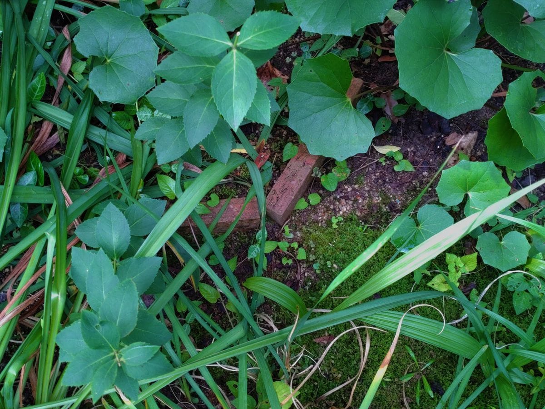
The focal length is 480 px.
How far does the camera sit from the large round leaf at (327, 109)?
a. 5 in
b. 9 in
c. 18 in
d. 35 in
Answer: d
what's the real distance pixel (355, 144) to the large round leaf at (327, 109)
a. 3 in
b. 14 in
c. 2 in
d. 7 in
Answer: a
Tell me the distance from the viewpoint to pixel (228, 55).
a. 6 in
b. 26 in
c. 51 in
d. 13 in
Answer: b
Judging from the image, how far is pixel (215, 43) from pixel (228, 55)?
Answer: 1 in
